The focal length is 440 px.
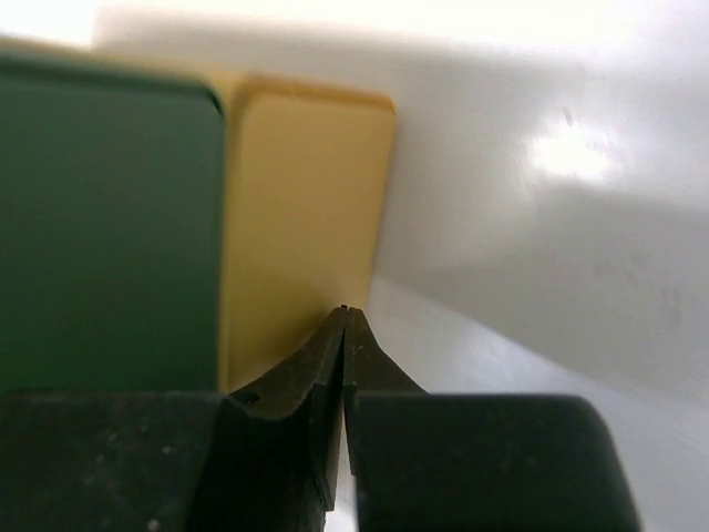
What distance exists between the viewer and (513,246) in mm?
136

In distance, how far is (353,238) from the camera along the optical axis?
0.146 metres

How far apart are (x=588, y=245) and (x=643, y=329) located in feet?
0.092

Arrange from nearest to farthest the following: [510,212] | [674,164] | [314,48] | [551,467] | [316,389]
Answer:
[551,467], [316,389], [674,164], [510,212], [314,48]

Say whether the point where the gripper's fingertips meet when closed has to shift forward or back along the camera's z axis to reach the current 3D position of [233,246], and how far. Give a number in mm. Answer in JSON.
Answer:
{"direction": "back", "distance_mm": 51}

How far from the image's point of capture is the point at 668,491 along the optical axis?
0.129 metres

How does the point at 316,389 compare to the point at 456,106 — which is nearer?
the point at 316,389

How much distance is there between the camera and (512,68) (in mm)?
123

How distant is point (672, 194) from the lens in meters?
0.111

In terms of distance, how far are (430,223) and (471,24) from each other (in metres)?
0.061

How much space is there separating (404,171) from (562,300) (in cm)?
6.6

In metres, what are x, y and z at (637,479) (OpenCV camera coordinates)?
(0.085, 0.067, 0.133)

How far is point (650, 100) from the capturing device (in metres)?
0.109

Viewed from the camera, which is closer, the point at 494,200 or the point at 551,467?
the point at 551,467

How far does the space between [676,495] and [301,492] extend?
0.127 m

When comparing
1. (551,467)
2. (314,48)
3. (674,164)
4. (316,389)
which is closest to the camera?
(551,467)

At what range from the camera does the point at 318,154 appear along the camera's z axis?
113 millimetres

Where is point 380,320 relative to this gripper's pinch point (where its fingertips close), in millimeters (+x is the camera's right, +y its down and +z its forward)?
(12, 4, 22)

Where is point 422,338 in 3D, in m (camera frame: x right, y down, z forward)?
(0.022, 0.028, 0.162)

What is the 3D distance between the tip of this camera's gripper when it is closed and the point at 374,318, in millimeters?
25

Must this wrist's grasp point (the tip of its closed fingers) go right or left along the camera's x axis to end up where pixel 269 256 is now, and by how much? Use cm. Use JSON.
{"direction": "left", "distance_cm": 1.8}

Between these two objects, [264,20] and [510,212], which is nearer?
[510,212]

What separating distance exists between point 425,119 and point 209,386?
0.103 m

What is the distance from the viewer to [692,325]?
0.116 meters

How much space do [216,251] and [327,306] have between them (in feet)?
0.180

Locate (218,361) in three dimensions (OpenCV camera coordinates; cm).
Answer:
(-3.6, 2.4, 10.7)

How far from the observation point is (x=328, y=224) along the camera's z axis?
0.128 metres
